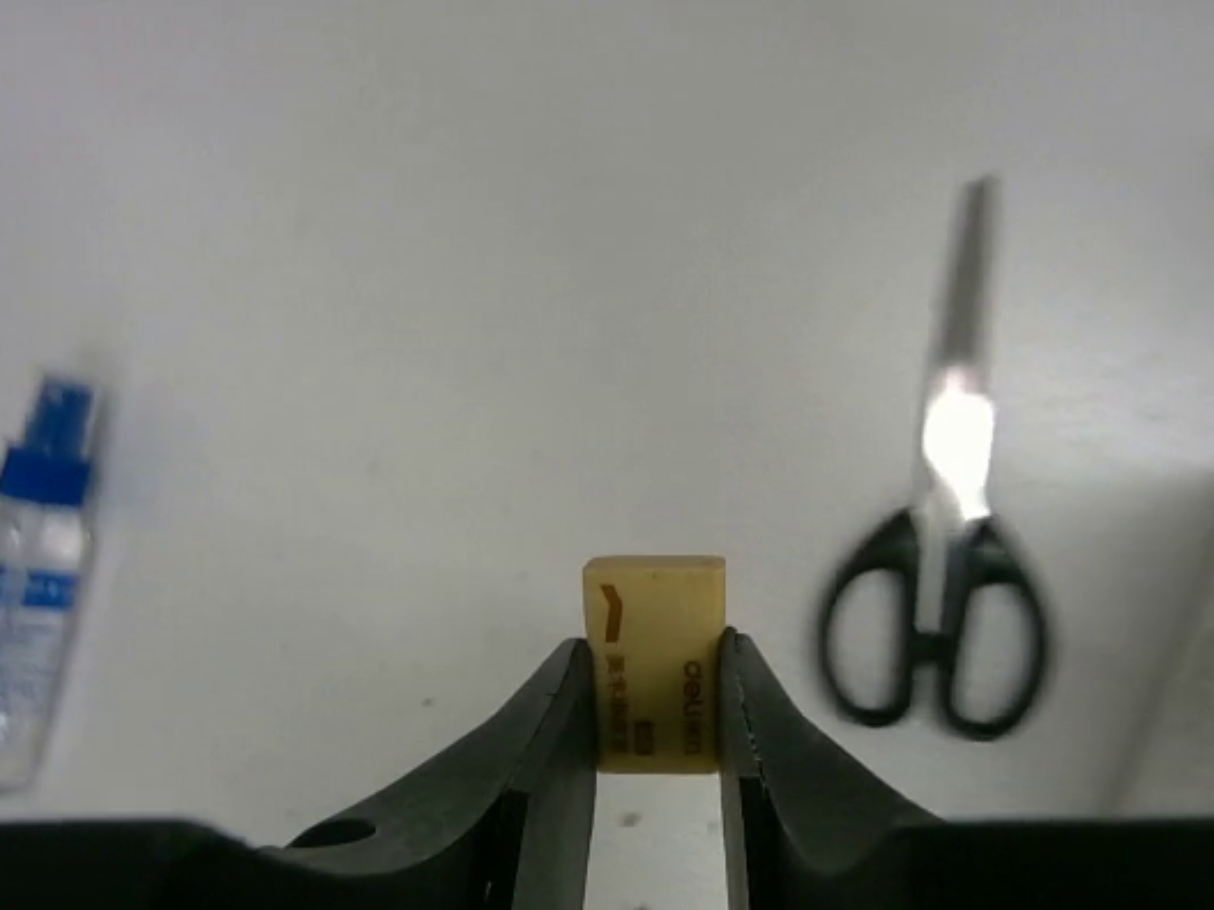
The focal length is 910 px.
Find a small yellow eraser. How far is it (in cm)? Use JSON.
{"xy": [655, 607], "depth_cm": 13.3}
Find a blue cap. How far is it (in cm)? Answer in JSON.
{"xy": [47, 468], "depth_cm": 26.3}
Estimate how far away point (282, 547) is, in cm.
27.3
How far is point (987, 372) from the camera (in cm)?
25.1
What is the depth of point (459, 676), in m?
0.267
